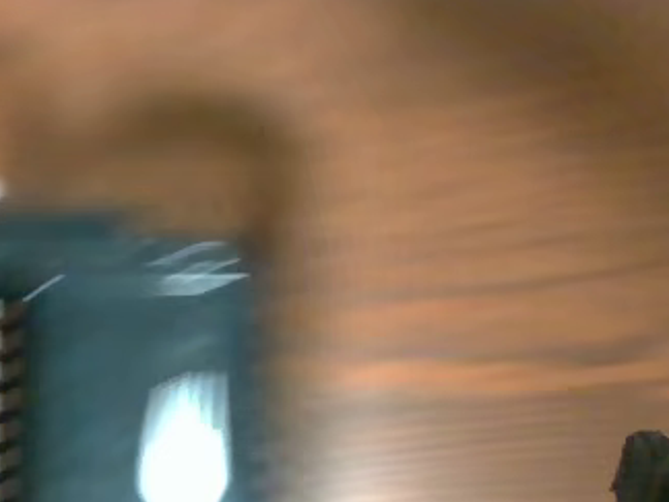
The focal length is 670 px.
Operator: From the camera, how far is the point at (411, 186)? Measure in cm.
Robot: 28.8
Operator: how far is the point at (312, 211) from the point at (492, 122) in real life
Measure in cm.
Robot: 8.5
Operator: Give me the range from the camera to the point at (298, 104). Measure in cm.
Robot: 29.0
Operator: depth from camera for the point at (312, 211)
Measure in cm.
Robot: 28.9
